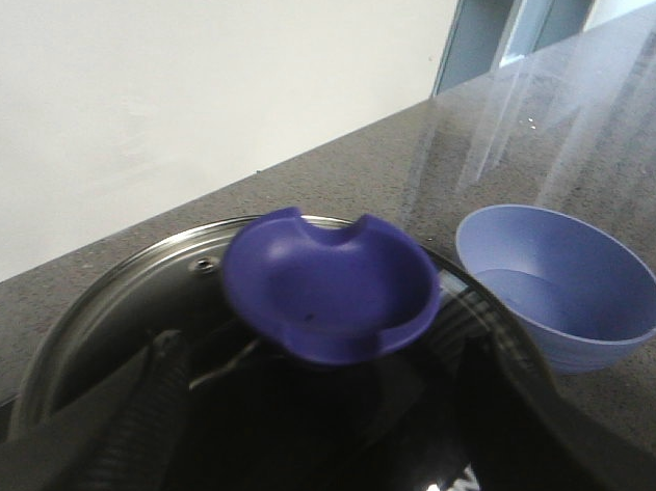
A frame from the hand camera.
Q: please estimate depth for the spot at (515,394)
A: 8.9cm
Q: I want to know how far the spot at (515,394) is from the spot at (641,283).
A: 36.9cm
Q: I need to know which is nearer the camera, the spot at (49,478) or the spot at (634,371).
A: the spot at (49,478)
Q: How far apart are the spot at (180,327) and the spot at (634,371) in real space, point to point?
A: 36.5cm
